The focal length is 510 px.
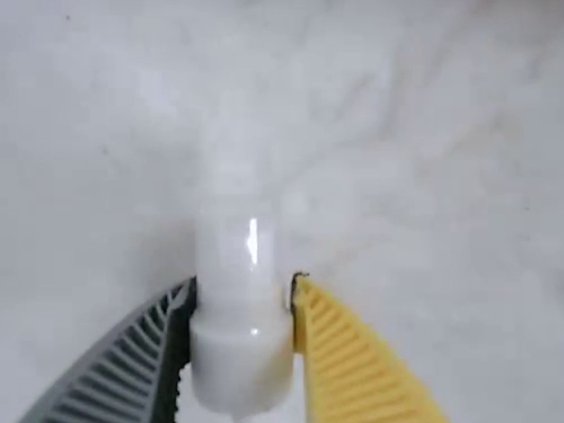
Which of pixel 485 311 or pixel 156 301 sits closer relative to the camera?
pixel 156 301

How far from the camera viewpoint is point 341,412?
0.09m

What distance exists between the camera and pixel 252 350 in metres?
0.11

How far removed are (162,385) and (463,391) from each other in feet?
0.33

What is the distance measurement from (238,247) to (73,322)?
58mm

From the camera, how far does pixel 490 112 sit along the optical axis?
0.14m

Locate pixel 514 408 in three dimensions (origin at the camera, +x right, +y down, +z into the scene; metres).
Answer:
(0.070, 0.059, 0.157)

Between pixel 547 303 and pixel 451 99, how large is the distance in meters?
0.07

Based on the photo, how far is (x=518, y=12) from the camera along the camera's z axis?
13.2 cm

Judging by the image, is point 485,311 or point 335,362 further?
point 485,311

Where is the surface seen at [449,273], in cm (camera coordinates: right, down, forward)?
(4.7, 1.7, 14.5)

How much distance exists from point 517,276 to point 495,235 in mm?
14

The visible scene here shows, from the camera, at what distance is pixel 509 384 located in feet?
0.51

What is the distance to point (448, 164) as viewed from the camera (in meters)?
0.14

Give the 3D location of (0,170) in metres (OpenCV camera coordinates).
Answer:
(-0.073, -0.010, 0.128)

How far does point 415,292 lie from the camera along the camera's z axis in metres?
0.14

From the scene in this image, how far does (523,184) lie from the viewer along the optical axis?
0.14 meters

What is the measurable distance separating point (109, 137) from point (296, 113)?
4.8cm

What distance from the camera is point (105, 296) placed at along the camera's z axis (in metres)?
0.14

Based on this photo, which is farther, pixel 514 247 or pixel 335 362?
pixel 514 247

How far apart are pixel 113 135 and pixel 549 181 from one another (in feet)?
0.38
